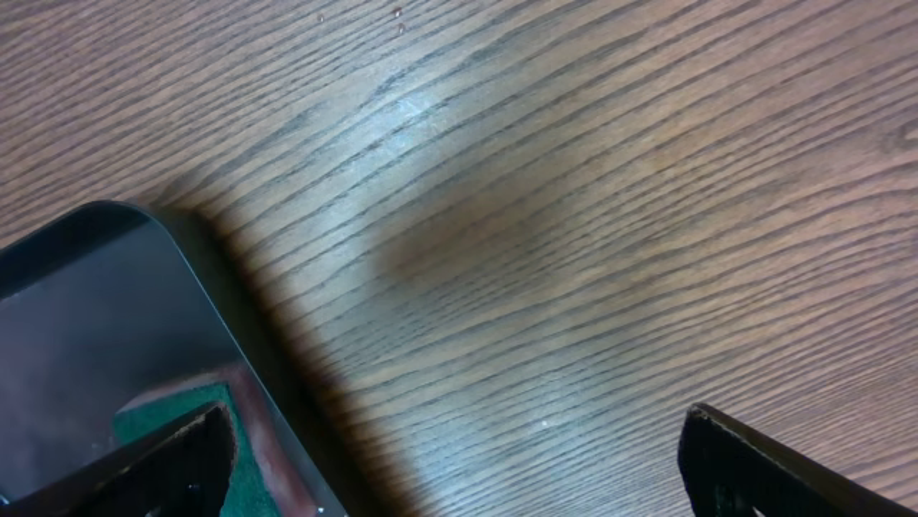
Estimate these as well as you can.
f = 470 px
How much reach is still needed along the approach axis to get level with the black tray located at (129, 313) (centimeters)?
11.4 cm

Does reaching the black tray mean moving the hand left or right?
Left

